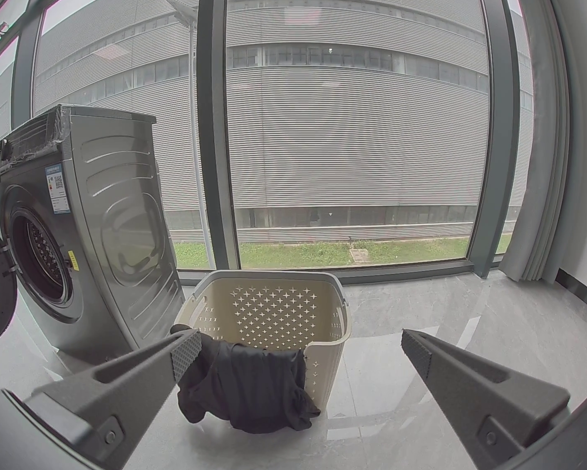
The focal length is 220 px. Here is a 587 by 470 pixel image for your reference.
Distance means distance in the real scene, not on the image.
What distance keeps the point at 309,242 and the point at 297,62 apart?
2.843ft

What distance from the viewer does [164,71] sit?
75.5 centimetres

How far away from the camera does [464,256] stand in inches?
46.70

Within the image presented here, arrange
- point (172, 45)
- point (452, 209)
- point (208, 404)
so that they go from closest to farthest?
point (208, 404)
point (172, 45)
point (452, 209)

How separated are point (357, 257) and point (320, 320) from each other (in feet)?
1.953

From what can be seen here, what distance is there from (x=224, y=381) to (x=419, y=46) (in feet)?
4.786

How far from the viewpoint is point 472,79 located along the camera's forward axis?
77.3cm

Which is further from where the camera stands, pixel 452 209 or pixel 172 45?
pixel 452 209

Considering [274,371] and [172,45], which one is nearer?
[274,371]

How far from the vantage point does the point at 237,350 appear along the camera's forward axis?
15.51 inches

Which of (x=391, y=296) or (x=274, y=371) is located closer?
(x=274, y=371)

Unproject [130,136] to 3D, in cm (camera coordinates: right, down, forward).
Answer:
(-49.5, -29.1, 51.8)

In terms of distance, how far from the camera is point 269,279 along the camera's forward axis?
62.3 cm

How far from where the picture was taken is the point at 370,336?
0.794m

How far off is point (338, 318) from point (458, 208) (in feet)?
3.485

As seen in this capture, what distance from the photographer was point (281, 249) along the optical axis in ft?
3.701

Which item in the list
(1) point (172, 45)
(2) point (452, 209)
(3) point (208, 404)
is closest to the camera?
(3) point (208, 404)

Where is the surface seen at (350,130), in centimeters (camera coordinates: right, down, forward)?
(25.9, -47.8, 90.4)

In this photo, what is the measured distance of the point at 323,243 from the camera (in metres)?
1.123

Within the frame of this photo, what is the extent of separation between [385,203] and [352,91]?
0.565 metres

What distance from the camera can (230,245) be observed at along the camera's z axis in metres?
1.009

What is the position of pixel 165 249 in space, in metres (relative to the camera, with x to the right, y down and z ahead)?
(-0.486, 0.060, 0.753)

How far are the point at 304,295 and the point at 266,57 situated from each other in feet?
3.191
